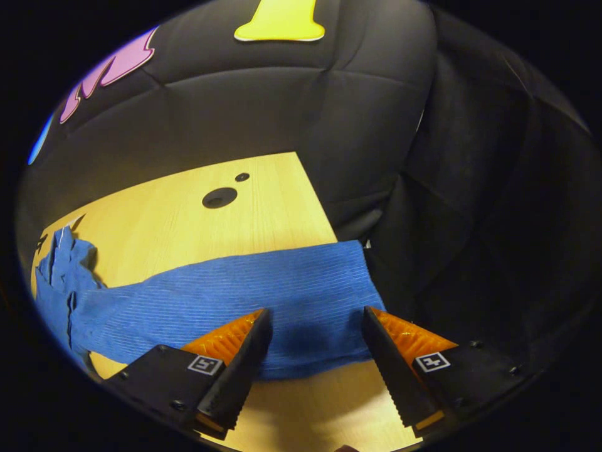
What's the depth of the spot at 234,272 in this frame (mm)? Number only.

162

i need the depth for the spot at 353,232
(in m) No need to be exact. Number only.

0.66

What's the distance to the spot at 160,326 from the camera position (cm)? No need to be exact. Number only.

12

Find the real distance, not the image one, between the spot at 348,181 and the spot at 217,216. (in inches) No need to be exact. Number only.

14

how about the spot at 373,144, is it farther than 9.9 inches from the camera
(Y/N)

Y

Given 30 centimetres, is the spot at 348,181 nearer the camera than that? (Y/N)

N

